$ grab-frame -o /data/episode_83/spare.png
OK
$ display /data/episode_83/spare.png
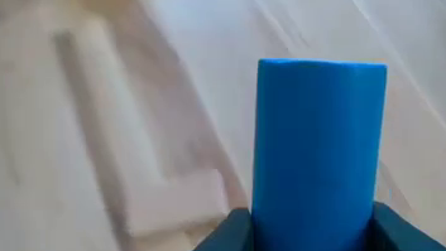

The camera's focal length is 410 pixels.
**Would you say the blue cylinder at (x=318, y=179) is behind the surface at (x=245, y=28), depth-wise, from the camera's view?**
no

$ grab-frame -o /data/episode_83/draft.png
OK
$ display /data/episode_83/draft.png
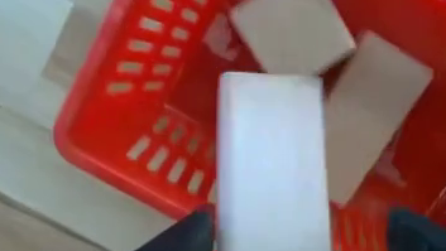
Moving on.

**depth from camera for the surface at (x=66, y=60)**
17.0 cm

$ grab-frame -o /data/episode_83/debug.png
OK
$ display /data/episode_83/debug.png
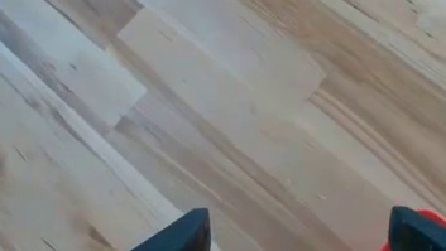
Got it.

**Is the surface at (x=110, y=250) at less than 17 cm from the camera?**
no

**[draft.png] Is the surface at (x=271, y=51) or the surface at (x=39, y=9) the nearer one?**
the surface at (x=271, y=51)

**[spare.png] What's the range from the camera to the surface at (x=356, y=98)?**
8.6 cm

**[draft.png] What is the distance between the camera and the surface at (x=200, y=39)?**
16.1 cm

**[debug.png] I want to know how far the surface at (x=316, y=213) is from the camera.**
23.6 cm

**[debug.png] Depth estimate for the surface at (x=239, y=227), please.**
24.3 cm

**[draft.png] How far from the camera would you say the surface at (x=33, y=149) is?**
18.0 cm

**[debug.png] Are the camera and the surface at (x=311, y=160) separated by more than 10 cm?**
yes

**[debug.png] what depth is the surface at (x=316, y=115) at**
25.5 cm

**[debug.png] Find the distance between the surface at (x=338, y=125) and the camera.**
25.0 cm

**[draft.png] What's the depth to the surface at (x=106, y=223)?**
18.4 cm

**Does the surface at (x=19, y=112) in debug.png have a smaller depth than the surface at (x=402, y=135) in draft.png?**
no

